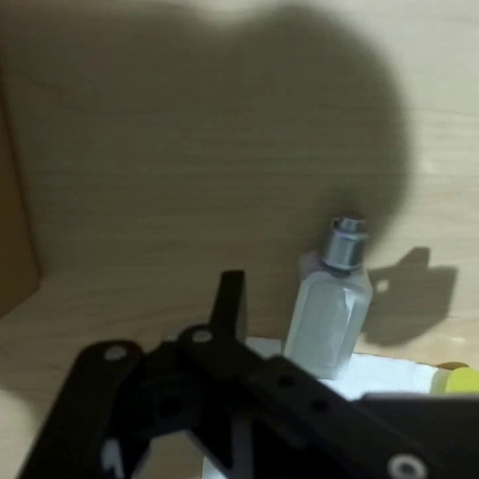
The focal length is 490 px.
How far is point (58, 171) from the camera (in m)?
0.20
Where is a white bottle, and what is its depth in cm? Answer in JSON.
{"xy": [334, 293], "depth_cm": 20.3}
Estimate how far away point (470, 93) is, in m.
0.19
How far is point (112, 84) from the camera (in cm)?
18.1
